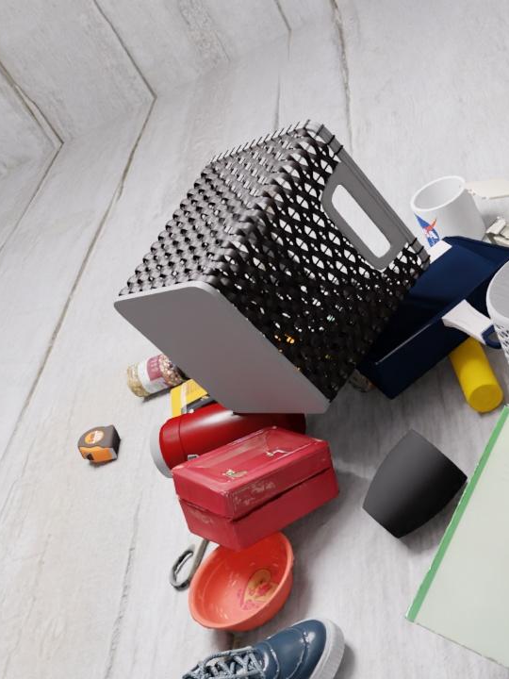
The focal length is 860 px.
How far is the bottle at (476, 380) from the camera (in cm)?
108.7
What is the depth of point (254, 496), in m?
0.967
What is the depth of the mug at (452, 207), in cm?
135.6
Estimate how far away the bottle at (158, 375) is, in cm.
139.8
